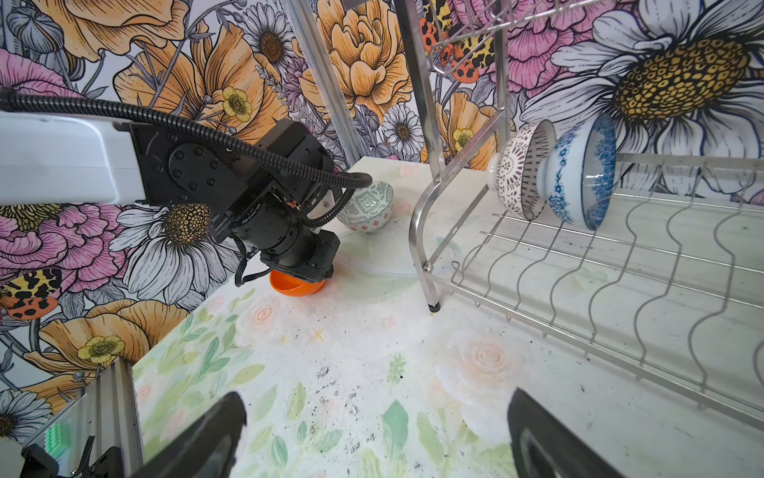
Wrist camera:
With respect to the blue floral bowl @ (577, 171), the plain orange bowl @ (290, 286) is positioned to the left in the frame.
The gripper backs away from the dish rack @ (646, 291) by moving to the left.
toward the plain orange bowl @ (290, 286), the camera-relative depth direction for the blue floral bowl @ (577, 171): farther
The dish rack @ (646, 291) is the target; the vertical direction the blue floral bowl @ (577, 171) needs to travel in the image is down.
Toward the blue floral bowl @ (577, 171), the plain orange bowl @ (290, 286) must move in the image in this vertical direction: up.
Pushing the dish rack @ (646, 291) to the plain orange bowl @ (290, 286) moves it, in depth from the camera, farther
